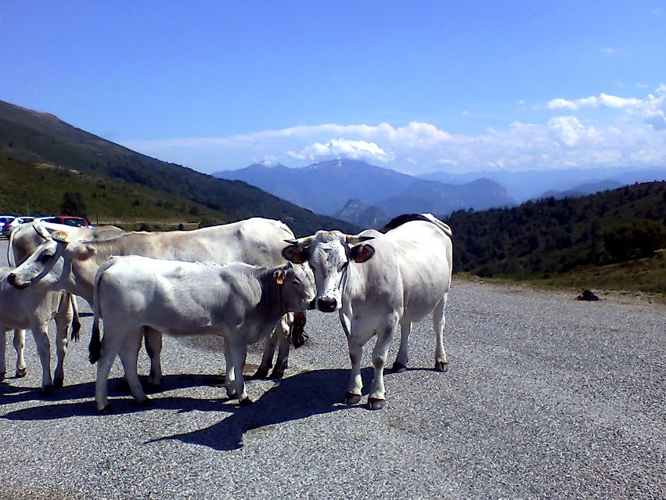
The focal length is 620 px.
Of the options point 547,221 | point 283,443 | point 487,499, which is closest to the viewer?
point 487,499

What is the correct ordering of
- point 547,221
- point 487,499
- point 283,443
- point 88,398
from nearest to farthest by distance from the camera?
point 487,499 → point 283,443 → point 88,398 → point 547,221

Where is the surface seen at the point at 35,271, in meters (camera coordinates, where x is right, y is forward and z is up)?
(-4.42, 9.32, -0.33)

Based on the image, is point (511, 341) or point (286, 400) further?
point (511, 341)

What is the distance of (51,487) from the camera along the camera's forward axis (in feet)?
21.3

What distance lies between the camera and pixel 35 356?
1200 cm

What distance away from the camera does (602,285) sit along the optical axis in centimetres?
2510

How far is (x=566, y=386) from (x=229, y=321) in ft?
18.1

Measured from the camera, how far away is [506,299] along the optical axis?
21.0 meters

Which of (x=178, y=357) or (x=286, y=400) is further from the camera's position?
(x=178, y=357)

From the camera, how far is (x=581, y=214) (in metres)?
68.8

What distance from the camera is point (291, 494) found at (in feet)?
20.9

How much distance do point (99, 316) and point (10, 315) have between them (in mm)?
1813

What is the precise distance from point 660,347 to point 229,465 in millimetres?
10106

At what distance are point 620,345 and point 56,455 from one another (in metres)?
11.1

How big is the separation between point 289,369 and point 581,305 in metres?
11.9

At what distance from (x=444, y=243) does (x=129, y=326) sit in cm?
607

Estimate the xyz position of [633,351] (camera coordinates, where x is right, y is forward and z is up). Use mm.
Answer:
(6125, 12736, -2073)

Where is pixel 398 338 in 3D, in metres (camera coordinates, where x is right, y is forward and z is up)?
(1.47, 14.00, -1.98)

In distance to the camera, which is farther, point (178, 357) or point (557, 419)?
point (178, 357)

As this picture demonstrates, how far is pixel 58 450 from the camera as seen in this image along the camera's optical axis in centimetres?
728

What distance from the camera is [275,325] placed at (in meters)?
10.1

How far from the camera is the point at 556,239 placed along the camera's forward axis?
60.7m
